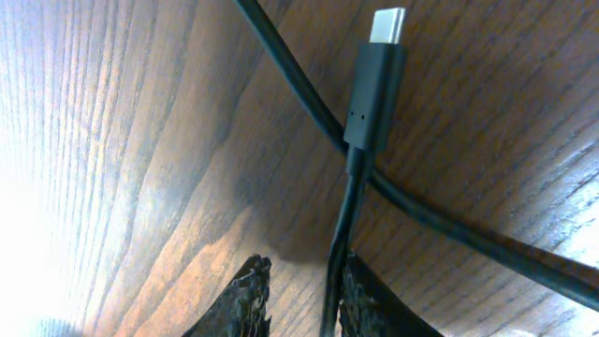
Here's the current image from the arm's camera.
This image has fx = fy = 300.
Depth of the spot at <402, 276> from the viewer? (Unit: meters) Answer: 0.088 meters
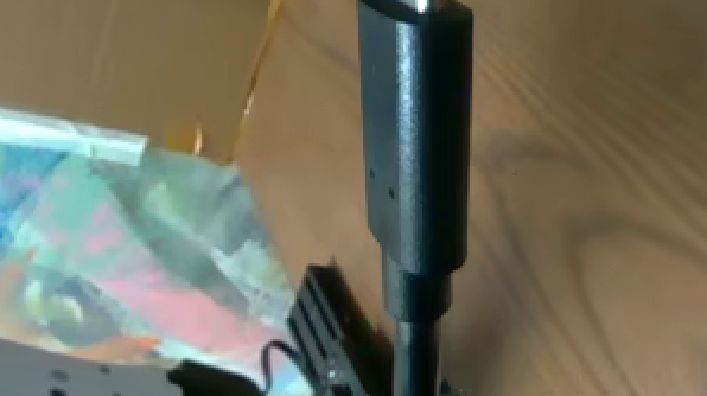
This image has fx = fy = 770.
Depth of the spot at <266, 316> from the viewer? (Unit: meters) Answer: 1.104 meters
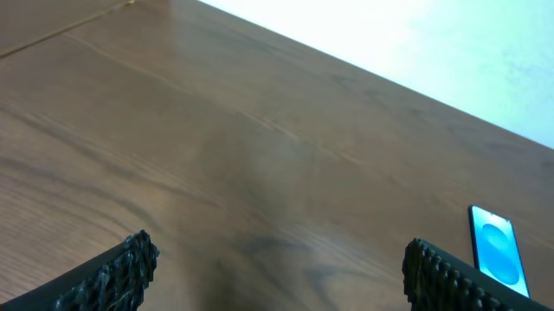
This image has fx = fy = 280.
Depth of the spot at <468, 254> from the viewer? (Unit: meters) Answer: 0.432 meters
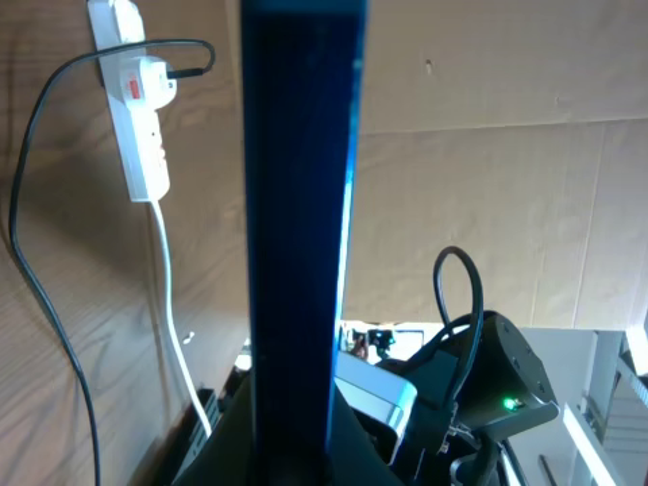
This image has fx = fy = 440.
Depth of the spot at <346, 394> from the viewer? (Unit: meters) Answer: 0.184 meters
